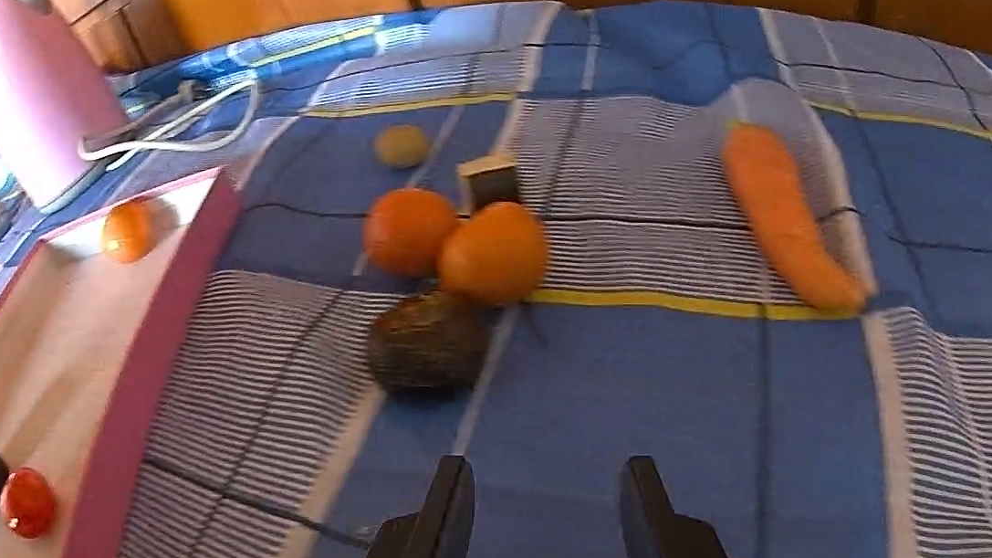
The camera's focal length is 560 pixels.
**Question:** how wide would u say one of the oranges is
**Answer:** about 3.7cm

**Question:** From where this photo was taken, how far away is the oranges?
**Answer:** about 20.3cm

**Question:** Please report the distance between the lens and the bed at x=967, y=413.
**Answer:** about 14.9cm

